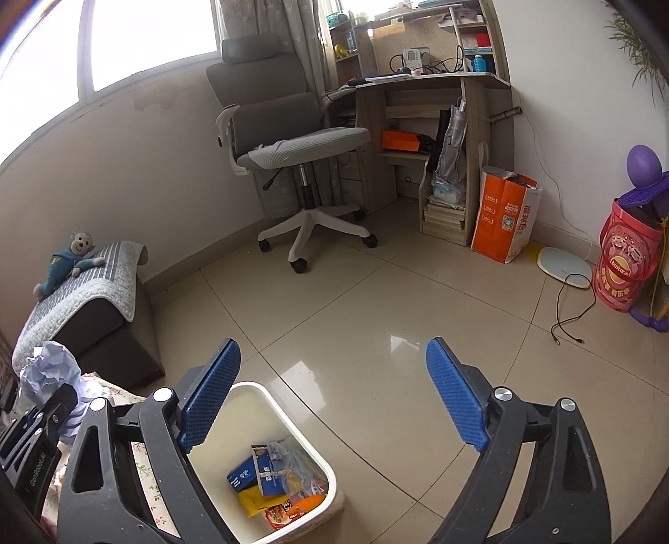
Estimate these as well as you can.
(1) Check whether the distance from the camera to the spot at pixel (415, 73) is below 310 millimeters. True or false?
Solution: false
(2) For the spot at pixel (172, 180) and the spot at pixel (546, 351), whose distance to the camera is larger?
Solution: the spot at pixel (172, 180)
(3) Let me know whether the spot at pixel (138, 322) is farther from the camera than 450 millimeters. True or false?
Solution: true
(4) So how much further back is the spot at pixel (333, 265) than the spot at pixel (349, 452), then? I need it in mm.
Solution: 591 millimeters
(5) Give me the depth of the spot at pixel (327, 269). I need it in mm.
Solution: 1023 millimeters
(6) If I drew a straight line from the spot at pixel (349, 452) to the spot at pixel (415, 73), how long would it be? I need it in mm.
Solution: 1181 millimeters
